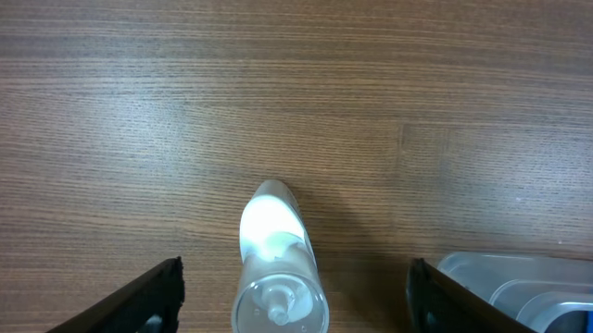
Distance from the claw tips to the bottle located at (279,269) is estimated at 6 mm.
